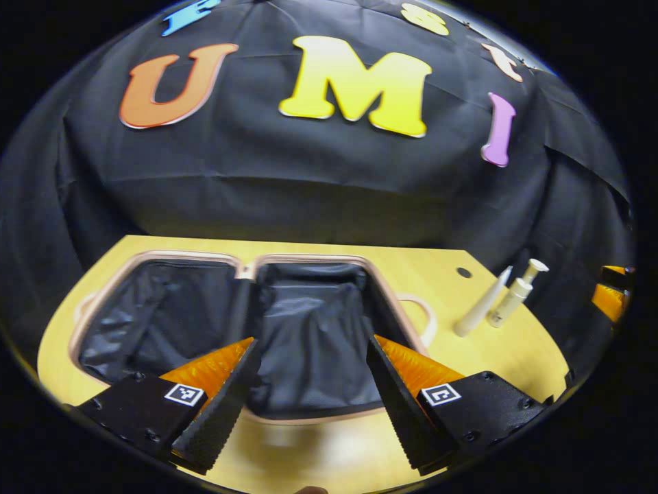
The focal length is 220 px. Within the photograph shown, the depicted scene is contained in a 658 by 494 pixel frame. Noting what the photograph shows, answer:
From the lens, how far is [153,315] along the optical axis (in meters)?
0.21

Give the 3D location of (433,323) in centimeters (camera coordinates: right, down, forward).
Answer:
(19.7, 16.1, 35.1)

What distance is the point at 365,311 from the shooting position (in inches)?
13.44

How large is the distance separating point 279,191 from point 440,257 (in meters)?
0.50

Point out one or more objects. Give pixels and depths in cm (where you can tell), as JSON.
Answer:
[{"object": "pump bottle", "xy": [515, 293]}, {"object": "tube", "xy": [484, 311], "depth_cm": 28.8}, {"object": "small pink suitcase", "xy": [306, 414], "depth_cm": 17.0}]

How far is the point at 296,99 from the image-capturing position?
33.4 centimetres

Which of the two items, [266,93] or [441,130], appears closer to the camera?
[266,93]

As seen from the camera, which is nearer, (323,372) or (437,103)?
(323,372)

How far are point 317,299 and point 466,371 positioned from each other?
0.30 meters

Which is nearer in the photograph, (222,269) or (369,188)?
(222,269)

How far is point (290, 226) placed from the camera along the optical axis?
19.09 inches

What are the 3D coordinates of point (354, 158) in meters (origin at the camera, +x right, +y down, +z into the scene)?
(0.055, -0.211, 0.419)

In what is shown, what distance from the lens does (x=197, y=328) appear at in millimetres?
218

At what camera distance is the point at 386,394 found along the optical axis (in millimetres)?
84

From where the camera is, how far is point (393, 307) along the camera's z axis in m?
0.29

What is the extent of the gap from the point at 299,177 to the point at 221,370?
409 mm

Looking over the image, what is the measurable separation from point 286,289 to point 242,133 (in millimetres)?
350

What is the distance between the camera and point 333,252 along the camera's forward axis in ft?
1.70
